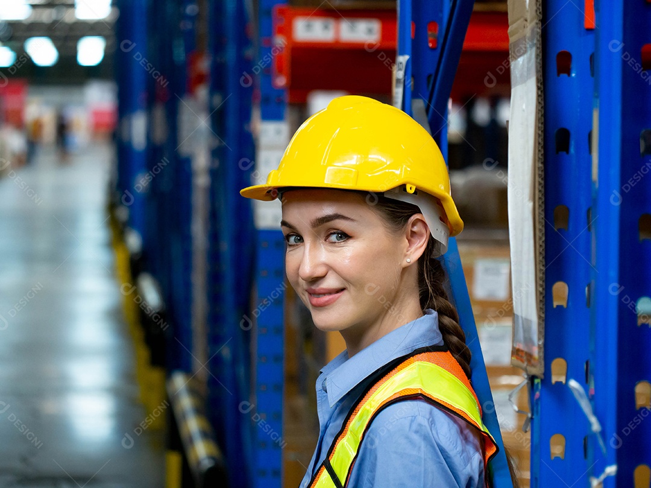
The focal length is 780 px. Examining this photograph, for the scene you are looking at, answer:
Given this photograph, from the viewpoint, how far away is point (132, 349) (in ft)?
30.5

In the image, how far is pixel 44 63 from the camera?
48688mm

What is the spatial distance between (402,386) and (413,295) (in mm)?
317

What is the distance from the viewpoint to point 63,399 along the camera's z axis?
7387mm

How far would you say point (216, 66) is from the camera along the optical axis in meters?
4.74

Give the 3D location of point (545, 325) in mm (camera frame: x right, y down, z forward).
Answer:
(401, 148, 1425)

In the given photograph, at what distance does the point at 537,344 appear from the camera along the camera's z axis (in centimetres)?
141

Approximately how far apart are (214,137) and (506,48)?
6.46ft

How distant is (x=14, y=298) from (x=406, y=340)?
10.8 metres

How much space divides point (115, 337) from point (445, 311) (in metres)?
8.50

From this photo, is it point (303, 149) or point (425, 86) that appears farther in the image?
point (425, 86)

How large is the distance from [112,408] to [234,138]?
3957mm

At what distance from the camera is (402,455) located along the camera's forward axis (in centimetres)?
134

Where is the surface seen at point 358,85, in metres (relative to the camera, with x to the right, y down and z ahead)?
(0.19, -0.91, 4.50)

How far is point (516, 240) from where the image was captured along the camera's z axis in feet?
4.85

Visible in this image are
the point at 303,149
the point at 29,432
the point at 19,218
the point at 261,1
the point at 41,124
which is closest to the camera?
the point at 303,149

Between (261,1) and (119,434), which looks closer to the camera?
(261,1)

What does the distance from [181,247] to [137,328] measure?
2.31 meters

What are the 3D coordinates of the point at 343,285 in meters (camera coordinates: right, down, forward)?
(0.04, 0.09, 1.62)

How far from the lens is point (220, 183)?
15.1ft

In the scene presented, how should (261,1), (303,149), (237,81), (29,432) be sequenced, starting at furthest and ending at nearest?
(29,432) > (237,81) > (261,1) > (303,149)

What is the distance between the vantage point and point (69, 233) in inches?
685

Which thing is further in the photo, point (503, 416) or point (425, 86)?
point (503, 416)
